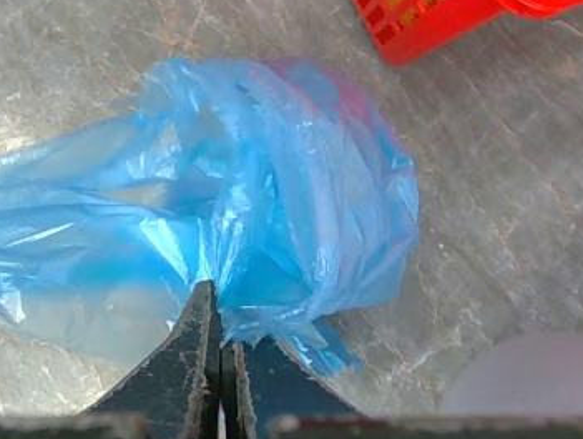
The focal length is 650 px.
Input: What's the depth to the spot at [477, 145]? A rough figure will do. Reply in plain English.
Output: Depth: 0.51 meters.
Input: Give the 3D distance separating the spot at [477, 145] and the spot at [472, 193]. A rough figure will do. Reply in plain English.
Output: My estimate is 0.04 meters.
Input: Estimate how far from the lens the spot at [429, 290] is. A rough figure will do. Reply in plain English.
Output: About 0.50 meters from the camera.
